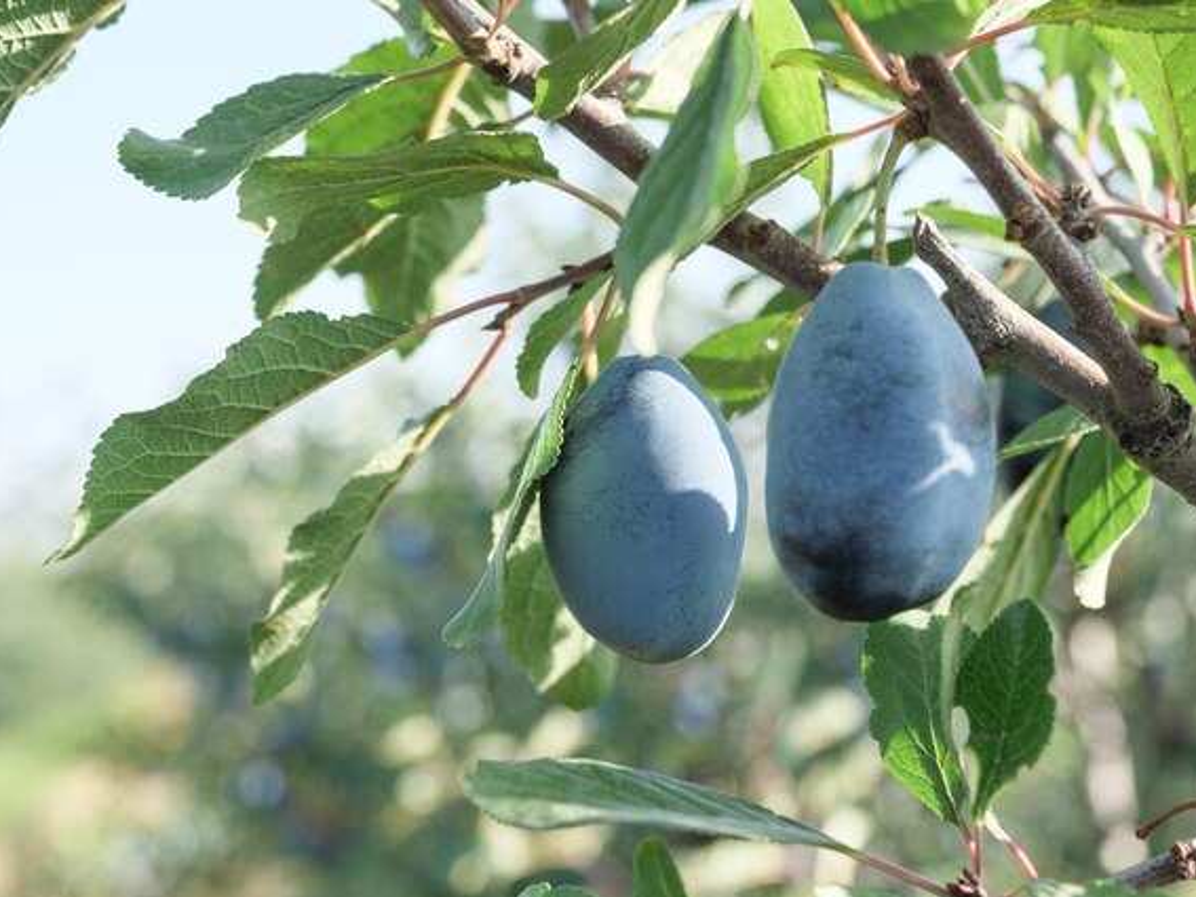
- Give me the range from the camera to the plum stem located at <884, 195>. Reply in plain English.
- The depth is 35.8 centimeters.
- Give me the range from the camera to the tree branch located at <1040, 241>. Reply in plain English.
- The depth is 35.4 centimeters.
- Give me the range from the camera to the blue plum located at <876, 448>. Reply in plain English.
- The depth is 32.2 centimeters.
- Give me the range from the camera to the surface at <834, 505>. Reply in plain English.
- The depth is 32.2 centimeters.
